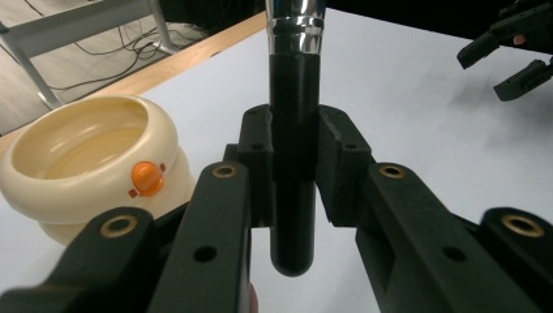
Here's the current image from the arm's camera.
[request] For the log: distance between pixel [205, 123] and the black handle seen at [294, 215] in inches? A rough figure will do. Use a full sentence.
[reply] The actual distance between pixel [205, 123] and the black handle seen at [294, 215] is close to 10 inches.
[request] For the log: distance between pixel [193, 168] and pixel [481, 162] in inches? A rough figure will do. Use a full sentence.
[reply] The actual distance between pixel [193, 168] and pixel [481, 162] is close to 11 inches.
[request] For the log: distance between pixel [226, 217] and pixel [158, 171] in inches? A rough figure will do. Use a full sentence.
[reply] The actual distance between pixel [226, 217] and pixel [158, 171] is close to 5 inches.
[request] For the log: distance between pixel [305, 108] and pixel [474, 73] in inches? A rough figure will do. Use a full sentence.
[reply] The actual distance between pixel [305, 108] and pixel [474, 73] is close to 16 inches.
